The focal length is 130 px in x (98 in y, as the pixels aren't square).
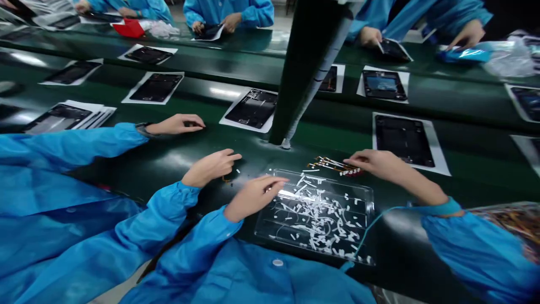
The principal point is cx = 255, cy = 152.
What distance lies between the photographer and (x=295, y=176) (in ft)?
1.293

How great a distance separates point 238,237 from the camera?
1.084 ft

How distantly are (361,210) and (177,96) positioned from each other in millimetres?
869

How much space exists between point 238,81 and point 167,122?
42.9 cm

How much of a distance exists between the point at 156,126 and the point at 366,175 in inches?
25.90

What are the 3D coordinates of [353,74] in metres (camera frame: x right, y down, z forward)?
(0.463, -0.489, 0.622)

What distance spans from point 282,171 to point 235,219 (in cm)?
20.8

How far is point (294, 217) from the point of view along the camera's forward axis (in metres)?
0.339

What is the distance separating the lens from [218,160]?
31.8cm

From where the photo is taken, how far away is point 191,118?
42.5cm

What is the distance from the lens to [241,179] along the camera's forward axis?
394 mm

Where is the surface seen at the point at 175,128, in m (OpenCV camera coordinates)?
(-0.248, -0.097, 0.406)

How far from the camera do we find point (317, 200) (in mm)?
357

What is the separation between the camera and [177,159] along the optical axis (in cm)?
45.1

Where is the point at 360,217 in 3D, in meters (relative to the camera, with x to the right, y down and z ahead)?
(0.271, 0.223, 0.338)

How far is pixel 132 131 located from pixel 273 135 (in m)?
0.408

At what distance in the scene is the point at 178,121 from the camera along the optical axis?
0.404 m

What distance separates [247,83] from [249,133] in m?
0.353

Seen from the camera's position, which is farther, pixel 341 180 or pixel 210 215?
pixel 341 180
